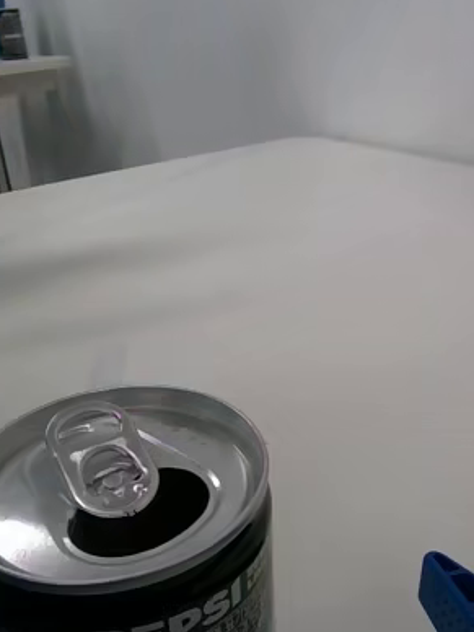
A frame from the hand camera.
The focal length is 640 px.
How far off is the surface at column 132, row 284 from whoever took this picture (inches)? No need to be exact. approx. 19 in
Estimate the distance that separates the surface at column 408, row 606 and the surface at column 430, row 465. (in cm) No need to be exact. approx. 8 cm
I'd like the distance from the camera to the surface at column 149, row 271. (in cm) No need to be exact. approx. 50 cm
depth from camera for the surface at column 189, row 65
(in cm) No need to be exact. approx. 126 cm
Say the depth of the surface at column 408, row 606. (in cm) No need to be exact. approx. 20 cm
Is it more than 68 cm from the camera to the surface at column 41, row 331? no
